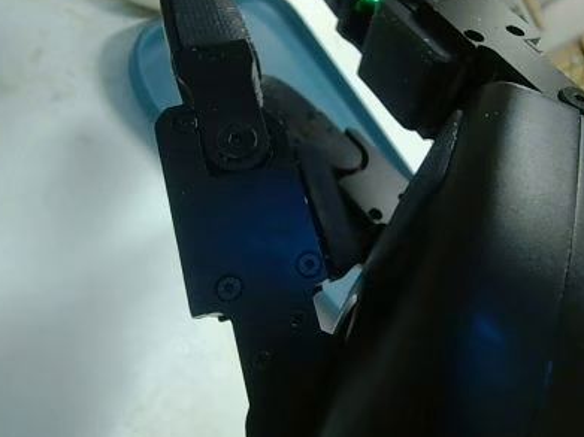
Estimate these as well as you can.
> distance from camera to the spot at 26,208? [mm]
About 166 millimetres.
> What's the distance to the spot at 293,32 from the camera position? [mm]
320 millimetres from the camera.
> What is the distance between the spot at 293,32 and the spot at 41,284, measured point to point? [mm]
Around 238 millimetres, point to point.
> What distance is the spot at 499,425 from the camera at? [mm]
Somewhere near 52 millimetres.
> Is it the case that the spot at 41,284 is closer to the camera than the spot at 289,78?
Yes.
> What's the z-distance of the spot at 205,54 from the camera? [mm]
Its depth is about 85 millimetres.
